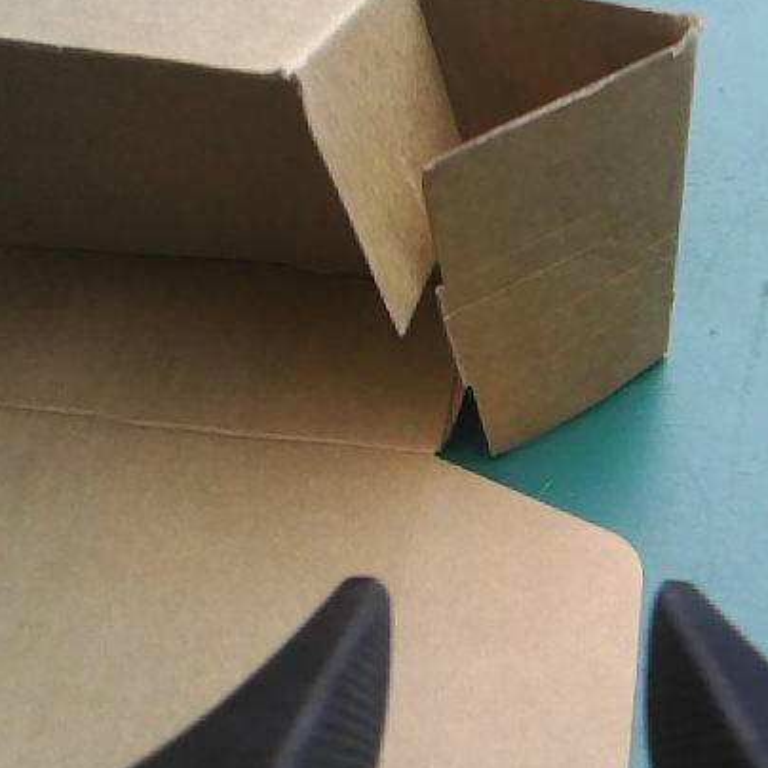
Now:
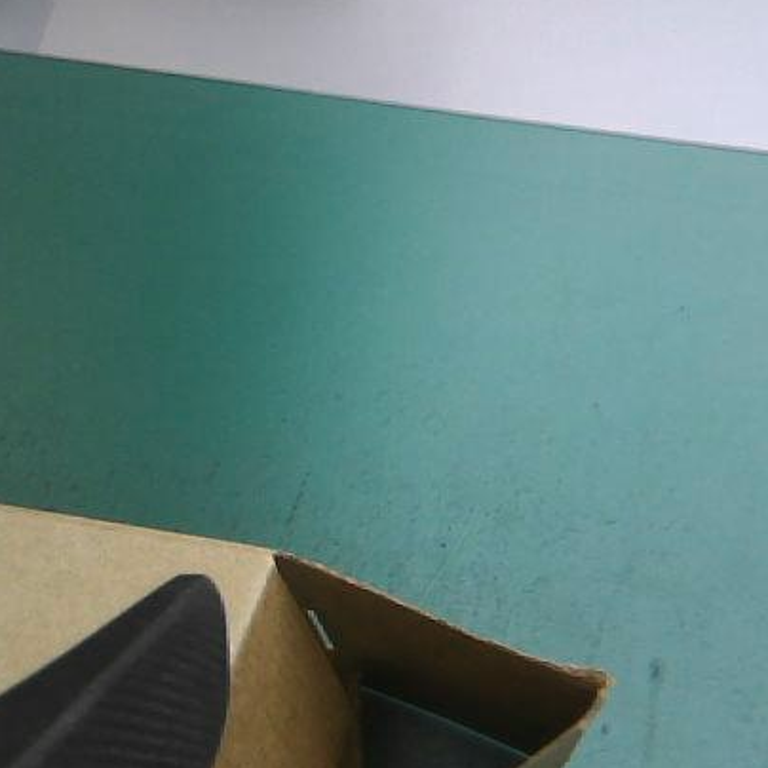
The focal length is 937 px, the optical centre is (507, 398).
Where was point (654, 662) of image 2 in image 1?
[766, 283]
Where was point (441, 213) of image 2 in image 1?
out of view
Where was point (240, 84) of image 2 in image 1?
out of view
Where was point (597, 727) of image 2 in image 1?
[705, 329]
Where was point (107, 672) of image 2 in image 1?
on the gripper
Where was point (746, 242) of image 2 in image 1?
out of view
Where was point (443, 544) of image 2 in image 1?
hidden
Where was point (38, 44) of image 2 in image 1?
out of view
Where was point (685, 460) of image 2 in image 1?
out of view
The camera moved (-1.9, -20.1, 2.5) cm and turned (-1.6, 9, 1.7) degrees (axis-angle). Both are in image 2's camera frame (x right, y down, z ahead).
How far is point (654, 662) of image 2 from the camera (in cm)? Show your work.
Match in image 1: (766, 283)
Lens distortion: small
Corrected for the turn = (766, 283) rotated by (1.6, -9, -1.7) degrees = (610, 255)
Shift in y = 255 − 662 = -407 px
Pixels from centre = 255 − 398 = -143 px
Depth = (focal length × move down − pixels from centre × move ahead) ÷ shift = (937 × (-20.1) − (-143) × 2.5) ÷ (-407) = (-18833.7 − (-357.5)) ÷ (-407) = -18476.2 ÷ (-407) = 45.4 cm
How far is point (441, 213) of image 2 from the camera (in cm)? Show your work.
Match in image 1: out of view, so can't triangulate
Estimated depth ≈ 59.8 cm
